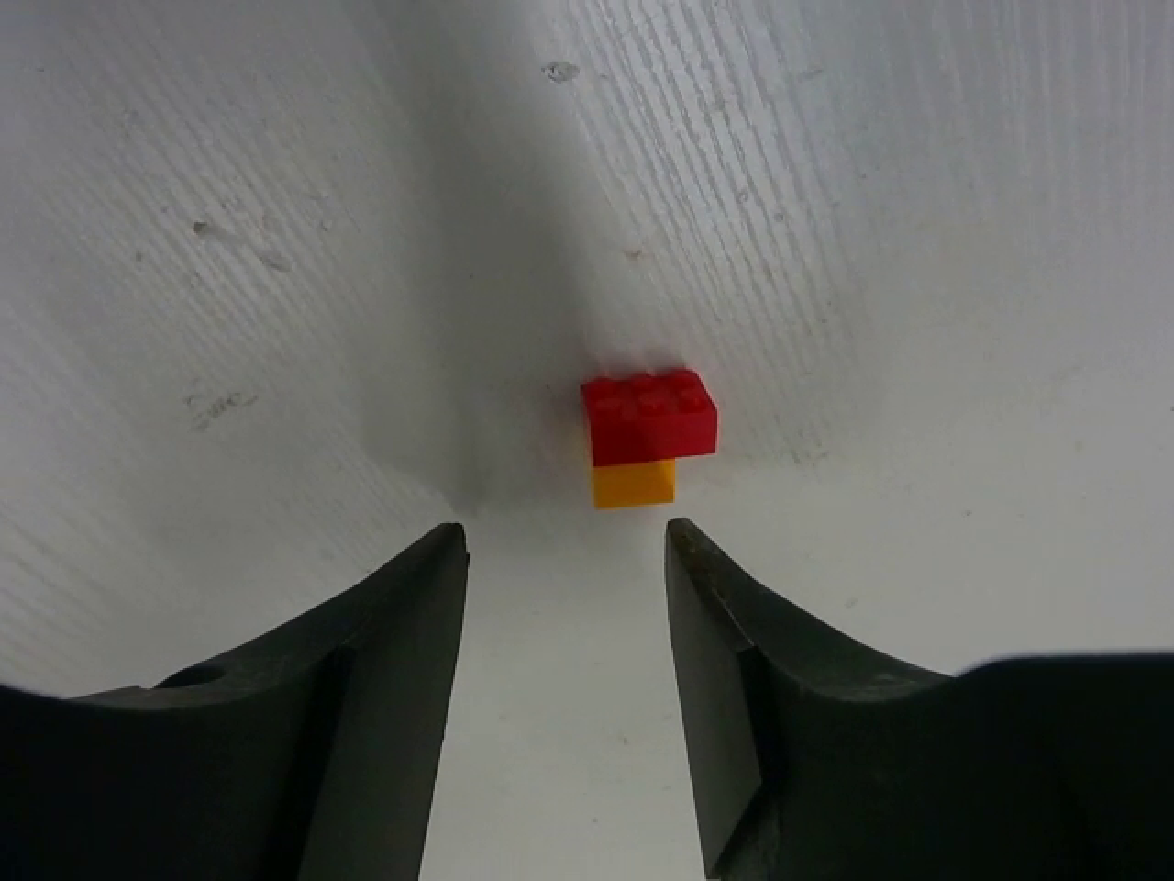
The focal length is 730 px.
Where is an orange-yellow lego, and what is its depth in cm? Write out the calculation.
Position in the image: (635, 483)
Edges: (591, 489), (673, 481)
Size in pixels = sqrt((673 - 591)^2 + (489 - 481)^2) = 82 px
Real size ≈ 1.6 cm
Distance from the camera = focal length * real size / size in pixels = 730 * 1.6 / 82 = 14.2 cm
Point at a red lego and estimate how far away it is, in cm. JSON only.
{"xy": [650, 413], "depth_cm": 13.4}
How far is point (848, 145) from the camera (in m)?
0.125
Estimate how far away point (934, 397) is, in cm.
15.7
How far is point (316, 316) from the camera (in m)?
0.130
